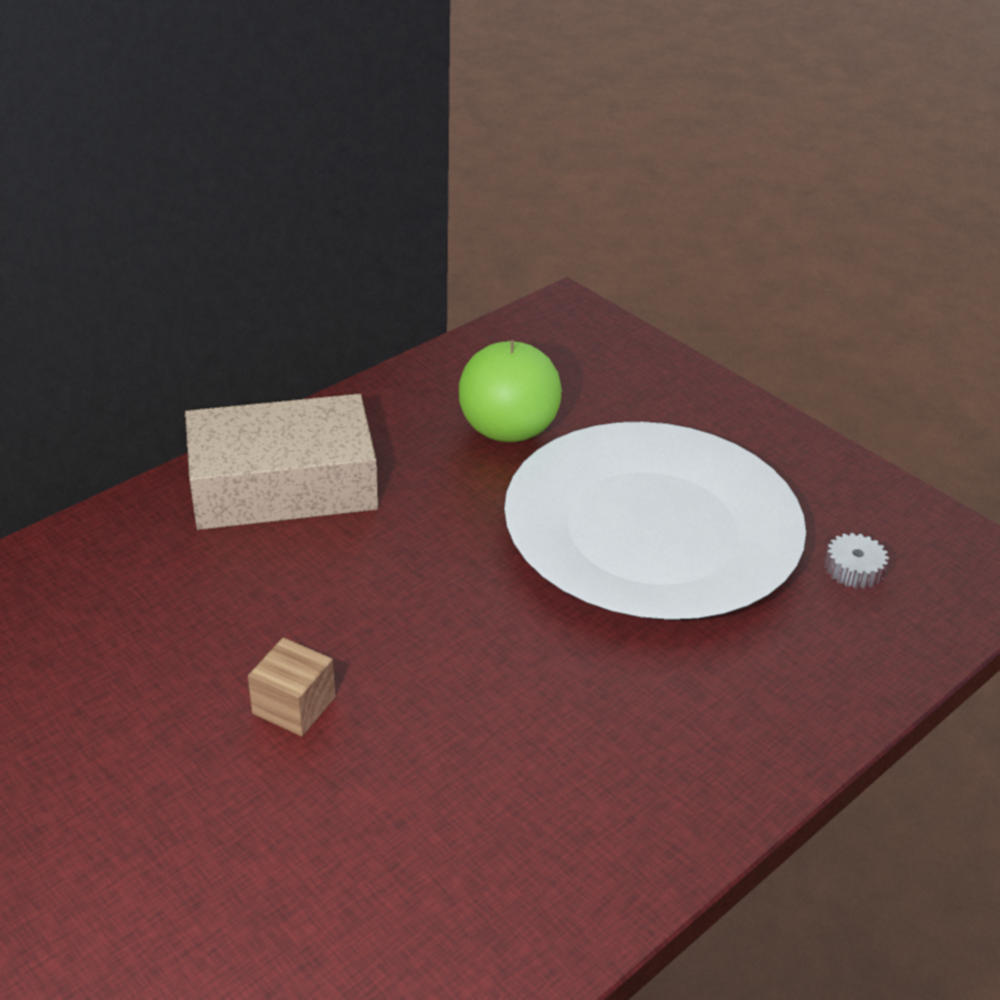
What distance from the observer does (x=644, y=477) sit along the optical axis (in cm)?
103.0

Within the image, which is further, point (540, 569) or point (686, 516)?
point (686, 516)

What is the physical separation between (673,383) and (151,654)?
1.597 ft

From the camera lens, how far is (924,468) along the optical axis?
212.9cm

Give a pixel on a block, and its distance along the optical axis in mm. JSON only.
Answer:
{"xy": [292, 686], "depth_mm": 816}

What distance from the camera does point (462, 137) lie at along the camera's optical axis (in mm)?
2963

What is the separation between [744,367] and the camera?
2.325 metres

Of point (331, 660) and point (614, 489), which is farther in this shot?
point (614, 489)

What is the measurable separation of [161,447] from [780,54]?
2561 millimetres

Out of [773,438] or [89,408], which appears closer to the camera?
[773,438]

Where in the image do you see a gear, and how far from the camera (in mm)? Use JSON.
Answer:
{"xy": [856, 561], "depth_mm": 950}

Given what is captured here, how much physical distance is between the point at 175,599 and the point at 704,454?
40.5 cm

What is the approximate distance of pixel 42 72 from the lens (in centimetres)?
100.3

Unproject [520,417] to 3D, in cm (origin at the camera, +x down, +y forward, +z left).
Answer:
(-6.2, 102.2, -1.5)

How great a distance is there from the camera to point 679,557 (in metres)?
0.963

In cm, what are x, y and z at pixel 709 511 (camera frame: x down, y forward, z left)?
(0.8, 100.3, -15.3)

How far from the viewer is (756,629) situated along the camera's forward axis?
0.917 meters

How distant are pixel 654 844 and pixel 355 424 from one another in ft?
1.260

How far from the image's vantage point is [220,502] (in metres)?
0.963
